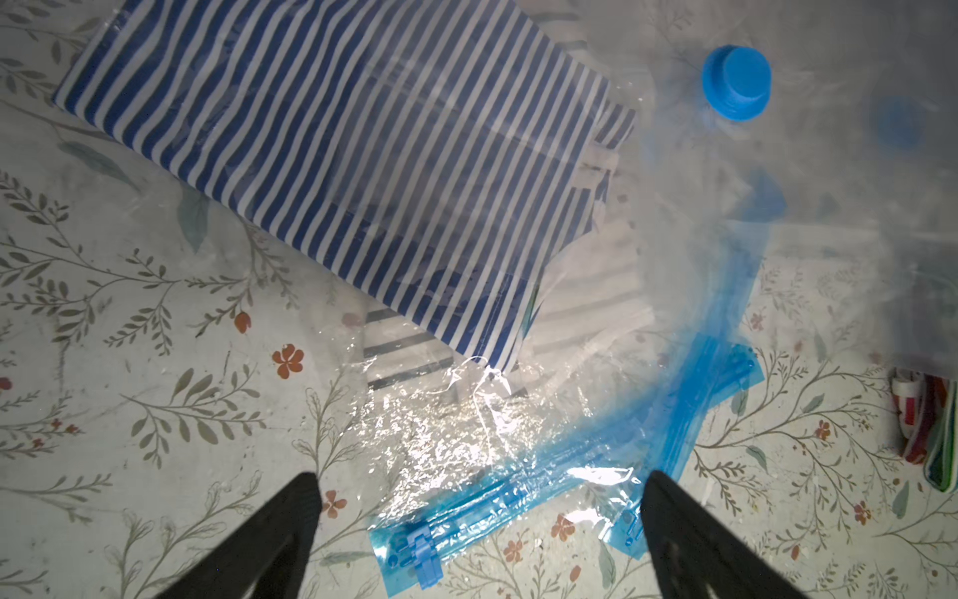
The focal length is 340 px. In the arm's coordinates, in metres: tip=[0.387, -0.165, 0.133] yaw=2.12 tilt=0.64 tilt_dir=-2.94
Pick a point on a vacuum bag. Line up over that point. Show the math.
Vacuum bag: at (440, 431)
Where the gripper would land: (433, 411)
Offset right in the image ≈ 0.005 m
Offset up in the image ≈ -0.011 m
Image right, in the arm's axes = (cos(yaw), sin(yaw)) = (cos(2.12), sin(2.12)) = (-0.522, 0.853)
Image up, in the arm's axes = (-sin(yaw), cos(yaw)) = (-0.853, -0.522)
Move = offset right * image right + offset up * image up = 0.005 * (-0.522, 0.853) + (-0.011) * (-0.853, -0.522) = (0.007, 0.010) m
Goal = tip + move = (0.387, -0.165) + (0.007, 0.010) = (0.394, -0.155) m
Length of the move = sqrt(0.007^2 + 0.010^2) = 0.012 m
Lined up already (within 0.02 m)? 0.012 < 0.02, so yes
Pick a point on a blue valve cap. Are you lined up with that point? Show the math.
Blue valve cap: at (736, 83)
Where the gripper would land: (433, 411)
Offset right in the image ≈ 0.224 m
Offset up in the image ≈ 0.222 m
Image right, in the arm's axes = (cos(yaw), sin(yaw)) = (cos(2.12), sin(2.12)) = (-0.522, 0.853)
Image up, in the arm's axes = (-sin(yaw), cos(yaw)) = (-0.853, -0.522)
Move = offset right * image right + offset up * image up = 0.224 * (-0.522, 0.853) + 0.222 * (-0.853, -0.522) = (-0.306, 0.075) m
Goal = tip + move = (0.387, -0.165) + (-0.306, 0.075) = (0.081, -0.090) m
Length of the move = sqrt((-0.306)^2 + 0.075^2) = 0.315 m
Lined up (within 0.02 m)? 0.315 >= 0.02, so no
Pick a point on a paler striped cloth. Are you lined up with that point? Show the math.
Paler striped cloth: at (585, 296)
Where the gripper would land: (433, 411)
Offset right in the image ≈ 0.106 m
Offset up in the image ≈ 0.069 m
Image right, in the arm's axes = (cos(yaw), sin(yaw)) = (cos(2.12), sin(2.12)) = (-0.522, 0.853)
Image up, in the arm's axes = (-sin(yaw), cos(yaw)) = (-0.853, -0.522)
Move = offset right * image right + offset up * image up = 0.106 * (-0.522, 0.853) + 0.069 * (-0.853, -0.522) = (-0.114, 0.054) m
Goal = tip + move = (0.387, -0.165) + (-0.114, 0.054) = (0.273, -0.111) m
Length of the move = sqrt((-0.114)^2 + 0.054^2) = 0.126 m
Lined up (within 0.02 m)? 0.126 >= 0.02, so no
